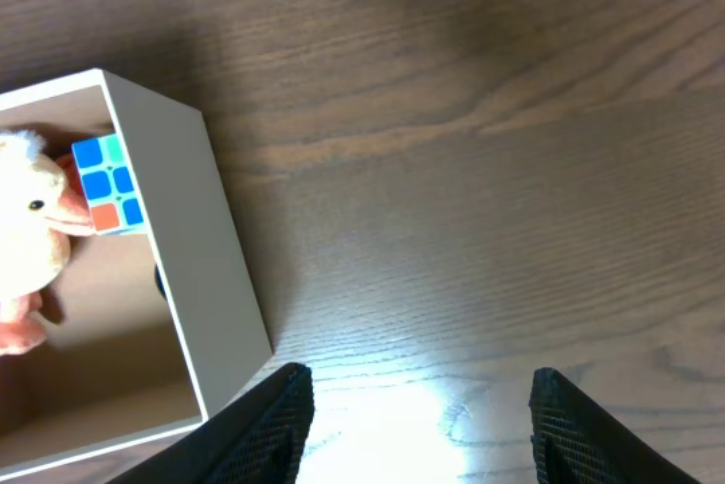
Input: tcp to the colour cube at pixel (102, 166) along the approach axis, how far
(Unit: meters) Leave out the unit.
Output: 0.176
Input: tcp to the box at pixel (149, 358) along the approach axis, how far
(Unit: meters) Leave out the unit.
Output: 0.181
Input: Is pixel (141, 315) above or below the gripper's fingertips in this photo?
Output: above
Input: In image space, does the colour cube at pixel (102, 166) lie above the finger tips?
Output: yes
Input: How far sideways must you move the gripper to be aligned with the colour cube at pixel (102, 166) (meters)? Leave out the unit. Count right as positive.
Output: -0.187
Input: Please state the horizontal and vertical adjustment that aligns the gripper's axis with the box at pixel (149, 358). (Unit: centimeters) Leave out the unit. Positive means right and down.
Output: [-20.0, 14.0]
